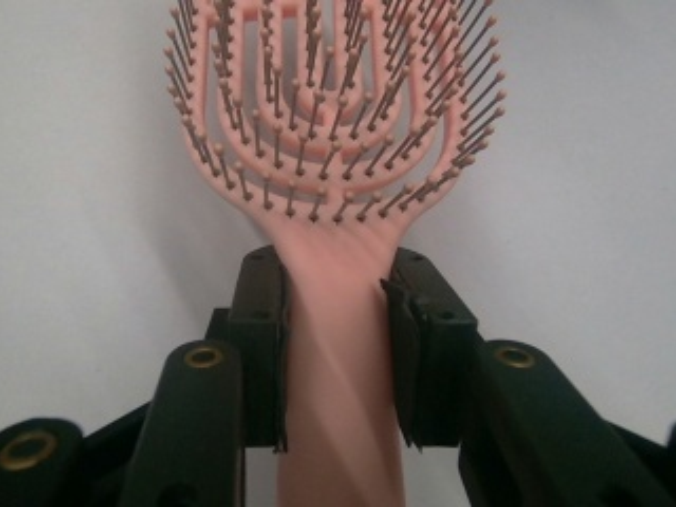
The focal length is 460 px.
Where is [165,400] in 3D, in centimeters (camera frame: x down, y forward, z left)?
(1.9, 5.7, 2.2)

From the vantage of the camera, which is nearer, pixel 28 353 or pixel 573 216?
pixel 28 353

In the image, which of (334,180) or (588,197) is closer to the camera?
(334,180)

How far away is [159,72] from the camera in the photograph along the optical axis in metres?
0.151

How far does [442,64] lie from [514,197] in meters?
0.077

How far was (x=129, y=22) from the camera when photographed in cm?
15.6

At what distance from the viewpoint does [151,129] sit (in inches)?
5.64

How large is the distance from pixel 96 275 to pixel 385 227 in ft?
0.277

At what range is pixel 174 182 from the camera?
0.456 feet

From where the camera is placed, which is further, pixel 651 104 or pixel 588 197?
pixel 651 104

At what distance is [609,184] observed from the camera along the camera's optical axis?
0.567ft

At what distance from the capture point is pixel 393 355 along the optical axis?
0.089 m

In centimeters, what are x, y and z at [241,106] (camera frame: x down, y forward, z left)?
(-3.0, 9.2, 2.0)

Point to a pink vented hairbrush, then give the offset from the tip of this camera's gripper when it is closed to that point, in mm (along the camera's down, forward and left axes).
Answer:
(334, 127), offset (-32, -19, -1)

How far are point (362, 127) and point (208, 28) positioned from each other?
0.039m

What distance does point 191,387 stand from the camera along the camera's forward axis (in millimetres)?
60

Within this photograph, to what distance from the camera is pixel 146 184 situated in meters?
0.137

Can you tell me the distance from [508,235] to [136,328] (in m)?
0.120
